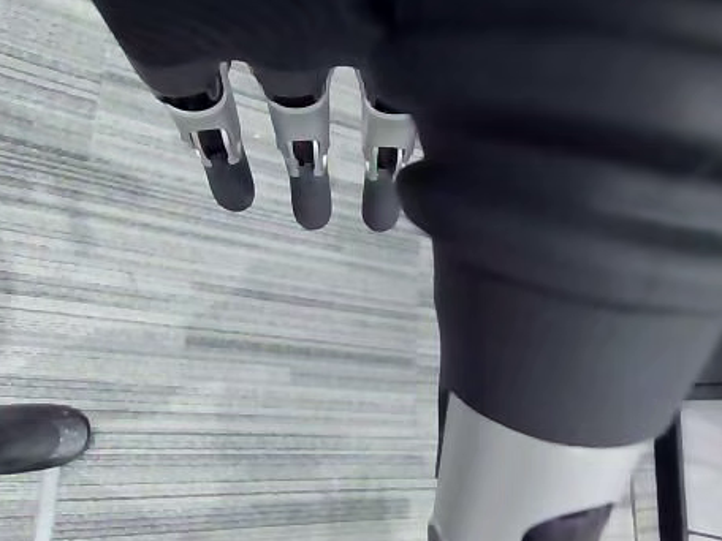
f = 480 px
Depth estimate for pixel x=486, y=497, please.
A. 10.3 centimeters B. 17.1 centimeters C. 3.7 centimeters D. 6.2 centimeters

D. 6.2 centimeters

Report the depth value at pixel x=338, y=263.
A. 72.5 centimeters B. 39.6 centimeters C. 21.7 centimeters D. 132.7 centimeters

A. 72.5 centimeters

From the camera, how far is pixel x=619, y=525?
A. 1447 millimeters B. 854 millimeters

B. 854 millimeters

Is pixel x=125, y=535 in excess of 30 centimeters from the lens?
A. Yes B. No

A. Yes

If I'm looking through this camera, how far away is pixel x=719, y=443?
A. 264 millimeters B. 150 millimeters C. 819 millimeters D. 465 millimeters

C. 819 millimeters

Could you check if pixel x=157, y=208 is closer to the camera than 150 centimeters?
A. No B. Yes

B. Yes

